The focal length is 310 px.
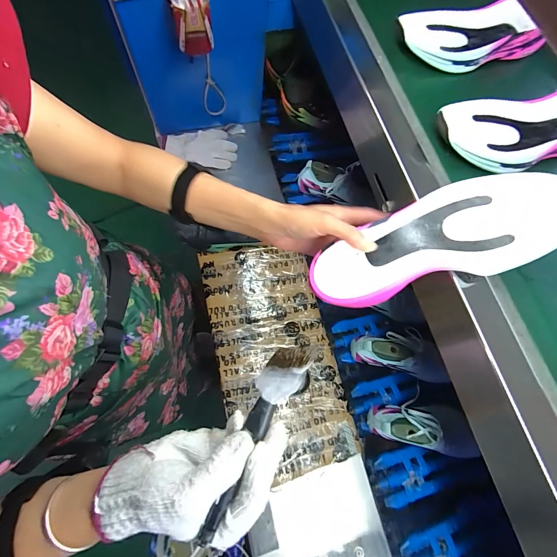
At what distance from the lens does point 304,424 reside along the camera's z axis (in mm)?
628

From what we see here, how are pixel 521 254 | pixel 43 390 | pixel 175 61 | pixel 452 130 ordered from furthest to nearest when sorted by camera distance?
1. pixel 175 61
2. pixel 452 130
3. pixel 521 254
4. pixel 43 390

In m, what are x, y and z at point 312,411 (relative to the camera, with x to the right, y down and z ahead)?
(0.066, 0.265, 0.636)

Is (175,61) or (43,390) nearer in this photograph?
(43,390)

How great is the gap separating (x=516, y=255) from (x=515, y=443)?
22.95 inches

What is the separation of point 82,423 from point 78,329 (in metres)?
0.183

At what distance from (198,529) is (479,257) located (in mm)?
345

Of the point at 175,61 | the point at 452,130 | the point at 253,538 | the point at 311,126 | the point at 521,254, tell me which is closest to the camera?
the point at 521,254

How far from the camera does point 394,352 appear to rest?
0.624 m

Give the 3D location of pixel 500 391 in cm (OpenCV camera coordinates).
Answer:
(47.8, 24.1, 68.9)

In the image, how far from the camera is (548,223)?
29.2cm

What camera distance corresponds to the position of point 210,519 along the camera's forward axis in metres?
0.244

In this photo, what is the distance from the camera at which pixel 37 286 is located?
0.702 feet

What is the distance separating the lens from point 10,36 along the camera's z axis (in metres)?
0.207

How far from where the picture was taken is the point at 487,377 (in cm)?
70.0

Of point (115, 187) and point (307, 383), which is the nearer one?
point (115, 187)

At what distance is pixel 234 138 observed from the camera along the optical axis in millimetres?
819

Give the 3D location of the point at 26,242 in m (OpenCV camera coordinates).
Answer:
(-0.172, -0.025, 0.206)

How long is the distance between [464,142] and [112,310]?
0.477 metres

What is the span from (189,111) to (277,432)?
0.792m

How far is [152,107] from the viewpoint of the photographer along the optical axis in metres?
0.750

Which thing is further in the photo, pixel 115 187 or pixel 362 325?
pixel 362 325

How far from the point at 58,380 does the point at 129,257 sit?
0.704ft
